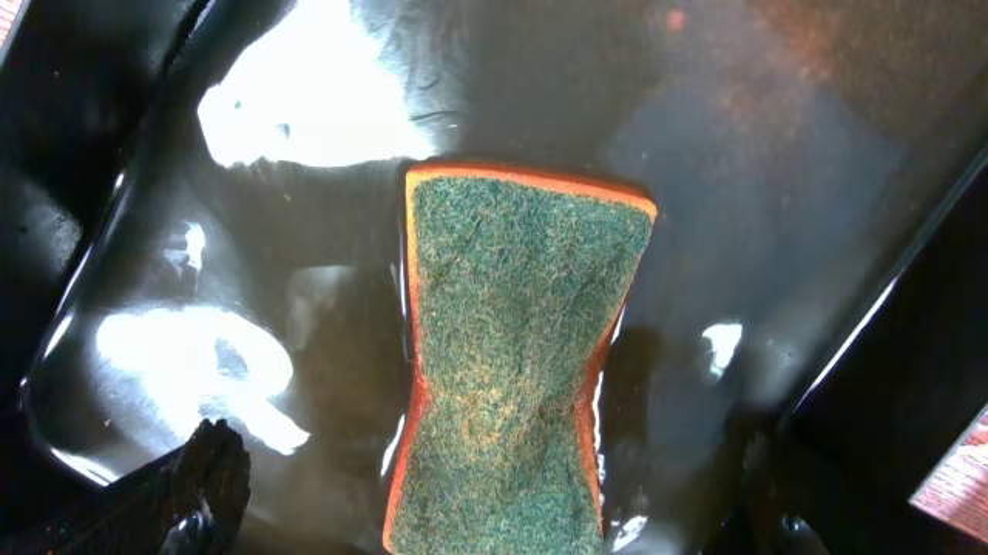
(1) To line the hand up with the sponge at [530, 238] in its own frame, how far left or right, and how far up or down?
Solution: Move 0.9 centimeters to the right and 2.9 centimeters up.
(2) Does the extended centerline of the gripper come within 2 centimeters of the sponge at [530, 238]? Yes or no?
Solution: no
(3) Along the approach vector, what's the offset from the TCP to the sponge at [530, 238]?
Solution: That'd be 3.9 centimeters.
